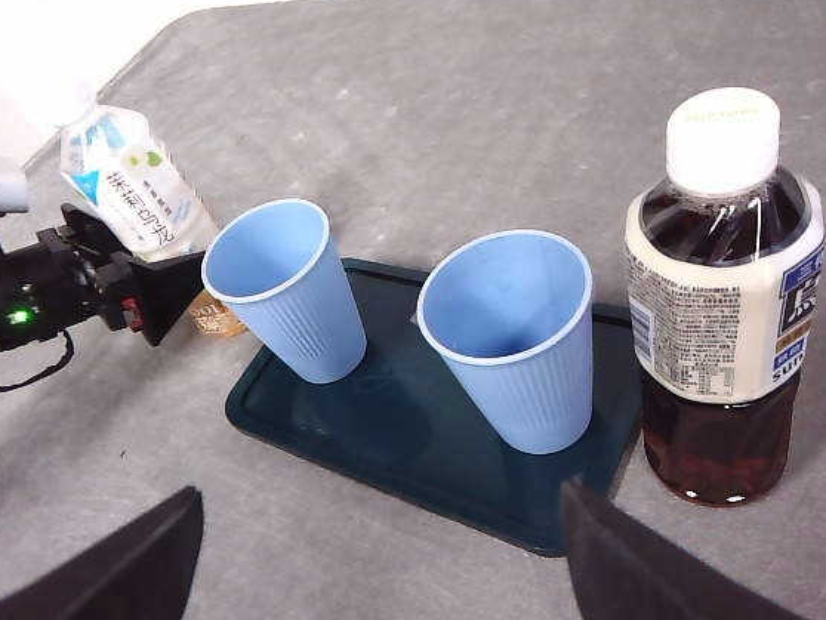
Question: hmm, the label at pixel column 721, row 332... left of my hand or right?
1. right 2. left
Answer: 1. right

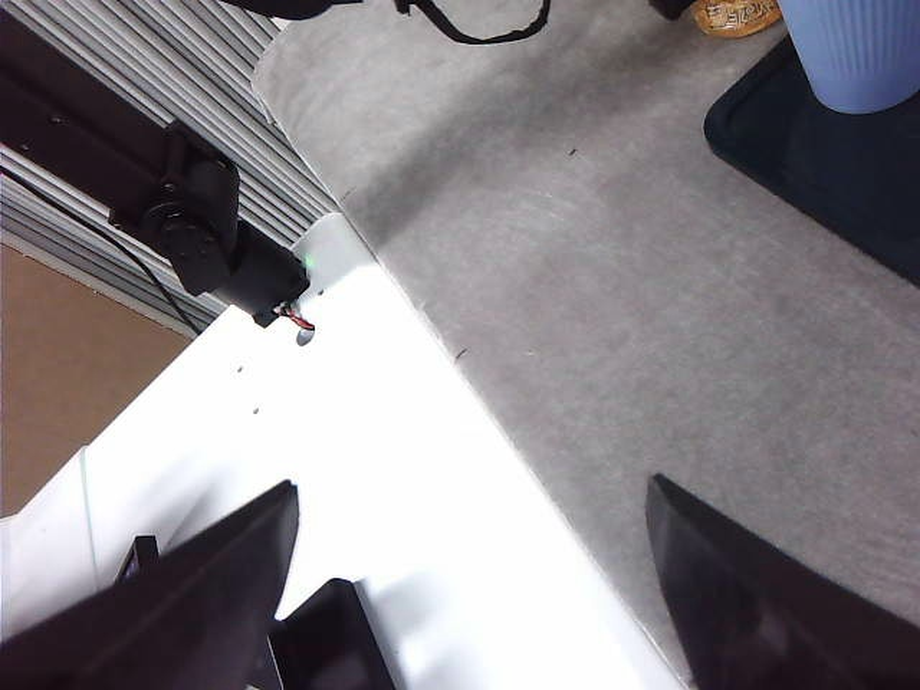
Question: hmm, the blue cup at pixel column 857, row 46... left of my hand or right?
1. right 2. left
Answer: 1. right

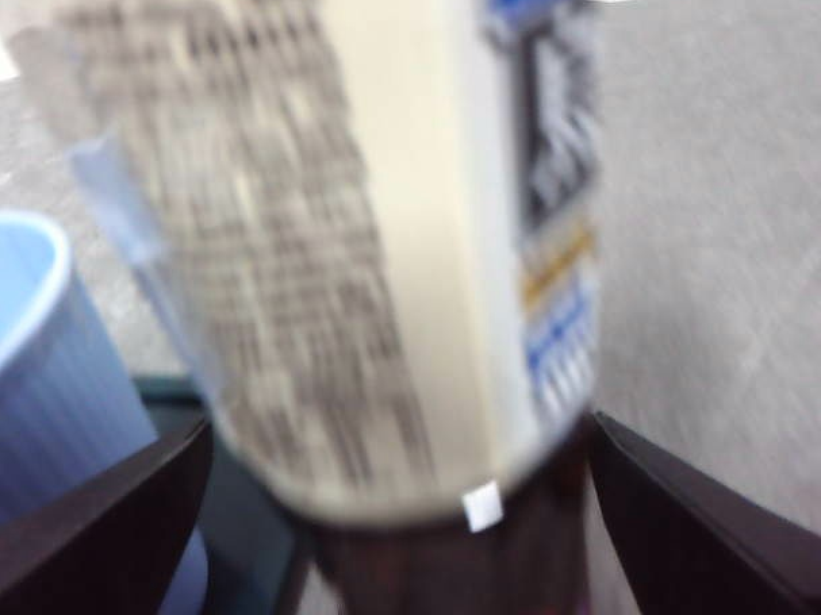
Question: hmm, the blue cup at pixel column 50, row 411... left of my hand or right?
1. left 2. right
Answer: 1. left

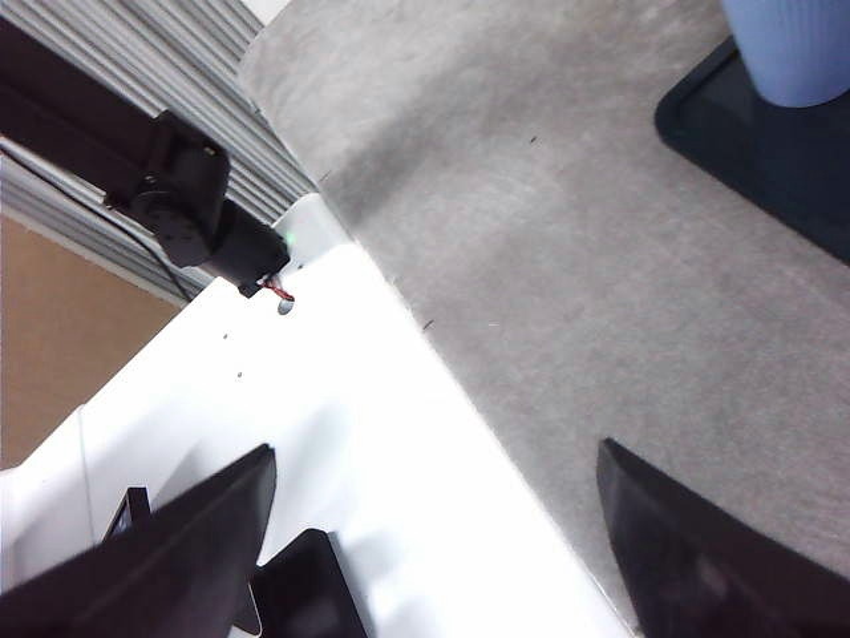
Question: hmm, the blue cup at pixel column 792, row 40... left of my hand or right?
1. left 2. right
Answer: 2. right

